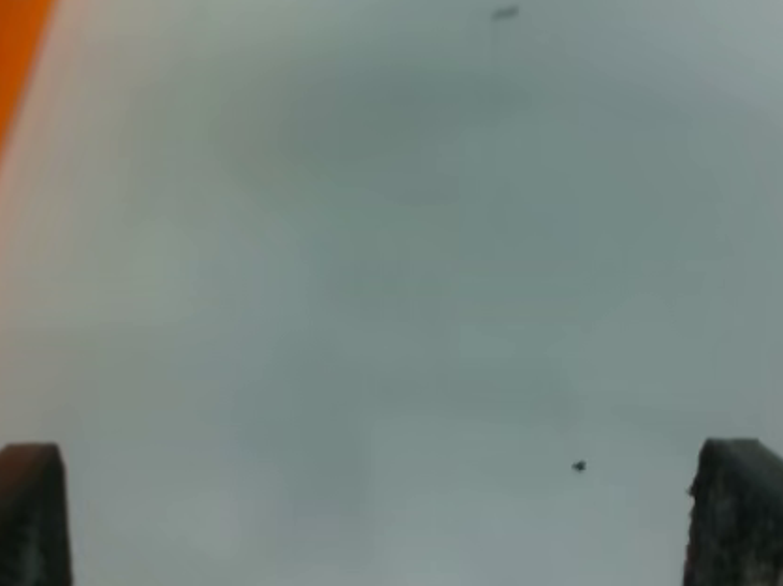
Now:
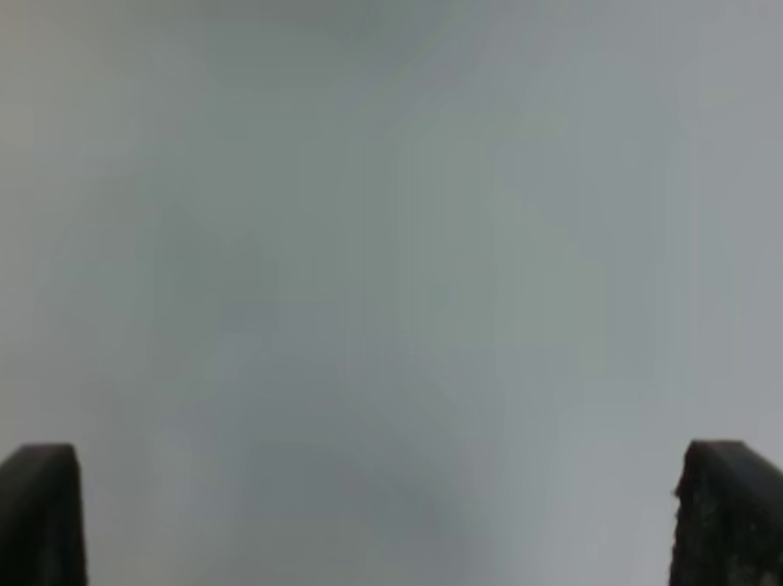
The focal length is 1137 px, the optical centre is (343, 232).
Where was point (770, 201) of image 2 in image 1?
out of view
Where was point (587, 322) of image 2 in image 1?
out of view
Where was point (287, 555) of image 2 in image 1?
out of view
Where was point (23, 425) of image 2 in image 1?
out of view
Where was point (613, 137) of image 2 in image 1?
out of view
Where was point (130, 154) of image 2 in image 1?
out of view
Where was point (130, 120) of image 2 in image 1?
out of view
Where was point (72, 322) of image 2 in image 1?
out of view
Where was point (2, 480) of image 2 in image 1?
on the gripper
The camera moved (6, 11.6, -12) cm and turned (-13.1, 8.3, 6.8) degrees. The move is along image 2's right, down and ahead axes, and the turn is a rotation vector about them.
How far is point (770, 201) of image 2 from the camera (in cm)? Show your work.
In image 1: out of view, so can't triangulate
Estimated depth ≈ 37.2 cm
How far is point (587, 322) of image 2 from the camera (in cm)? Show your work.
In image 1: out of view, so can't triangulate
Estimated depth ≈ 36.4 cm
